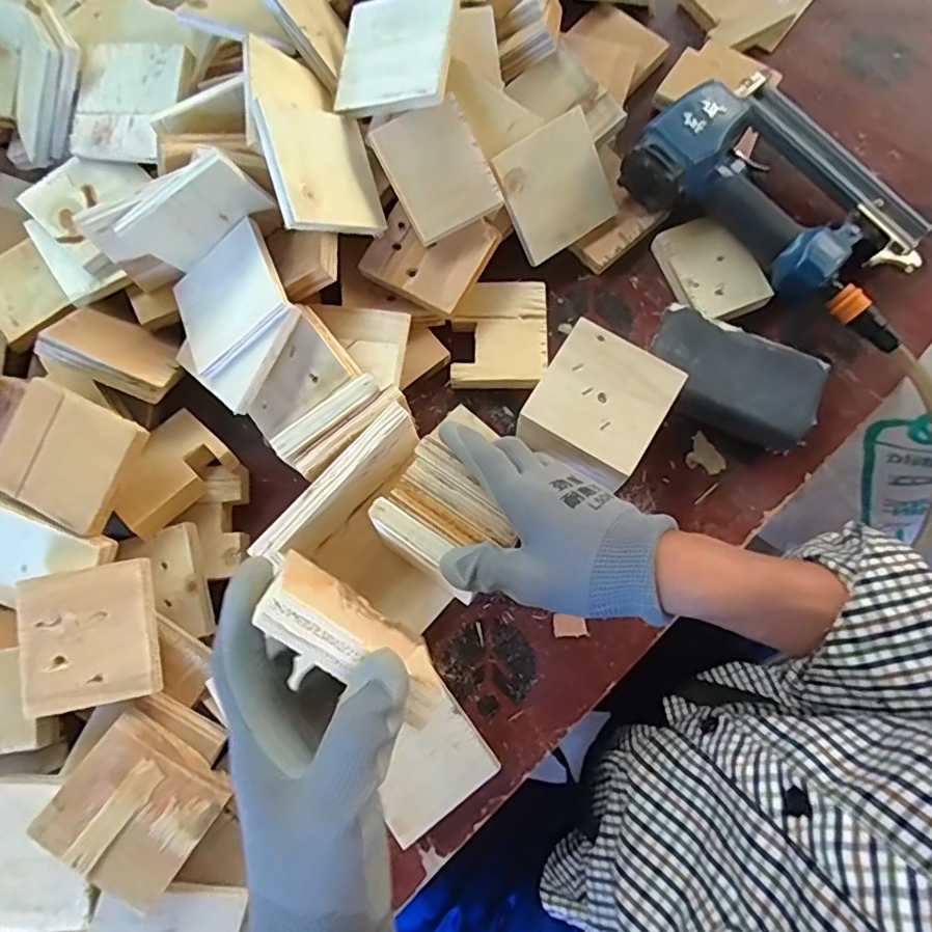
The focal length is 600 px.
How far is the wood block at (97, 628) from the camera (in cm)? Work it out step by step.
Edges: (79, 571), (95, 707)
Real span ≈ 9.2 cm
Span in pixels = √((95 - 79)² + (707 - 571)²) = 137 px
Distance = focal length · real span / span in pixels = 600 · 9.2 / 137 = 40.3 cm
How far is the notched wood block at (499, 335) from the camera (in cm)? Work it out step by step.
Edges: (499, 282), (499, 389)
Real span ≈ 9.1 cm
Span in pixels = 389 - 282 = 107 px
Distance = focal length · real span / span in pixels = 600 · 9.1 / 107 = 51.0 cm
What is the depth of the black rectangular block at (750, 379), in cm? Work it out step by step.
Edges: (651, 348), (818, 414)
Real span ≈ 14.9 cm
Span in pixels = √((818 - 651)² + (414 - 348)²) = 180 px
Distance = focal length · real span / span in pixels = 600 · 14.9 / 180 = 49.7 cm
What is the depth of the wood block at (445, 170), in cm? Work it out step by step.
Edges: (402, 113), (463, 228)
Real span ≈ 10.2 cm
Span in pixels = √((463 - 402)² + (228 - 113)²) = 130 px
Distance = focal length · real span / span in pixels = 600 · 10.2 / 130 = 47.1 cm
